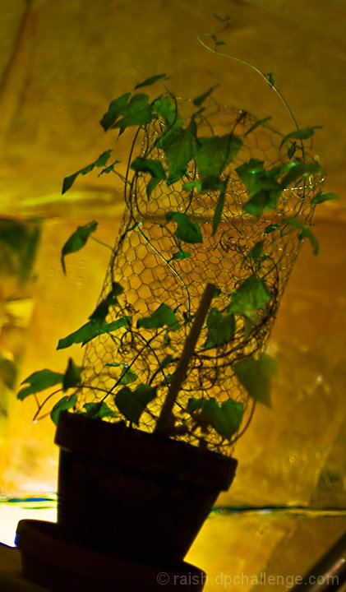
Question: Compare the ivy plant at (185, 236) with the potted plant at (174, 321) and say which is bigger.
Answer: my pick is the potted plant

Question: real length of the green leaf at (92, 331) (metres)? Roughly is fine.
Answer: Estimated 0.09 metres.

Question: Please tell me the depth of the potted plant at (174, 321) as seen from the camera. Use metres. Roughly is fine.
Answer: The depth is 0.99 metres.

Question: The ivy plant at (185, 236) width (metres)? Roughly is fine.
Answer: About 0.26 metres across.

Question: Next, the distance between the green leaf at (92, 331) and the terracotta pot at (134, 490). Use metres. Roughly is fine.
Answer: I'd say 0.20 metres.

